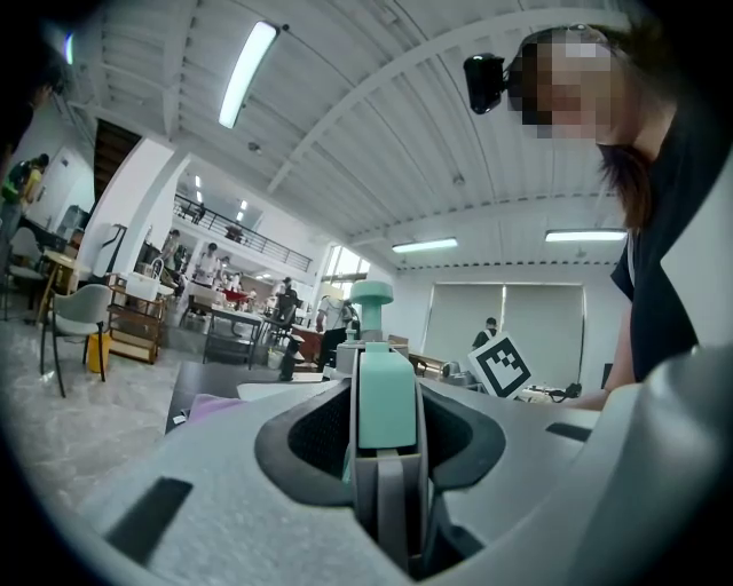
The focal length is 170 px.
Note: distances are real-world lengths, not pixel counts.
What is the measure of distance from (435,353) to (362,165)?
4.165 meters

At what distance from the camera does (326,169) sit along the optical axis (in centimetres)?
205.1

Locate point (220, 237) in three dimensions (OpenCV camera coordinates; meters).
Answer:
(-5.877, -2.137, 5.322)

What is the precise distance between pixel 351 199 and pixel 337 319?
75.29 inches

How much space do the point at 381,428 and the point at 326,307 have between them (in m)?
2.347

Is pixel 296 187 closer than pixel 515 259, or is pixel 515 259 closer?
pixel 296 187

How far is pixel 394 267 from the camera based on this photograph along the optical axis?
196.93 inches

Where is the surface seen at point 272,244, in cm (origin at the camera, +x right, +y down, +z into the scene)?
(-379.2, -183.0, 595.7)

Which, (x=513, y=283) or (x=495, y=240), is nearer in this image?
(x=495, y=240)

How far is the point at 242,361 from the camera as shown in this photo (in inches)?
90.06

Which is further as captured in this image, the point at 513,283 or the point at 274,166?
the point at 513,283

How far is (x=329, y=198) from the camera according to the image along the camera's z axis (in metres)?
2.664

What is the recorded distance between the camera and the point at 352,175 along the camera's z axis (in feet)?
6.867

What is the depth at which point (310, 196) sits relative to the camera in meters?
2.681

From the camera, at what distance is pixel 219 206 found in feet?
16.618

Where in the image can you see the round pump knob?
(369, 297)

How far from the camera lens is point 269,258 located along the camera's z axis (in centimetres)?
595.9

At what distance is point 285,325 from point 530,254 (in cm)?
495.6
